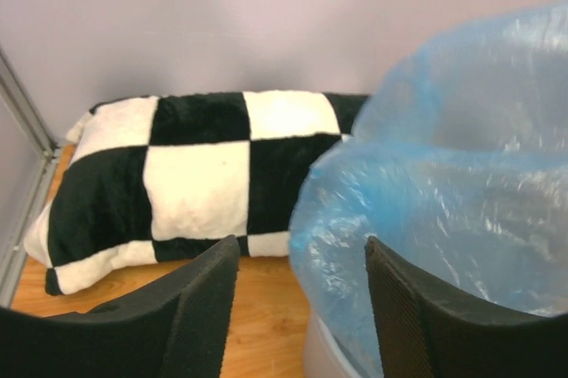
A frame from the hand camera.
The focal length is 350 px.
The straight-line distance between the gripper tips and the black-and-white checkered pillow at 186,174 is 15.4 in.
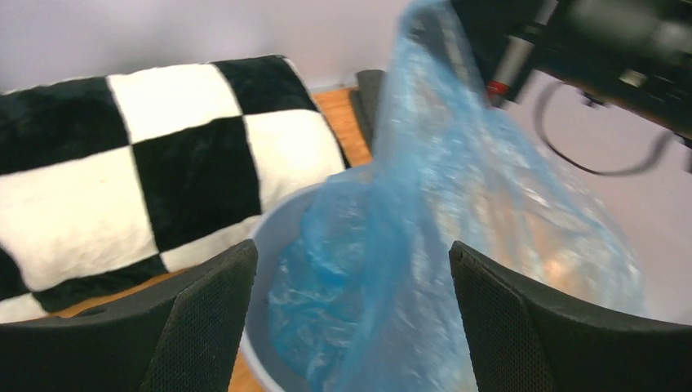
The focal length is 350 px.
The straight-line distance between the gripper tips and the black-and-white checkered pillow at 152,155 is 15.6 in.
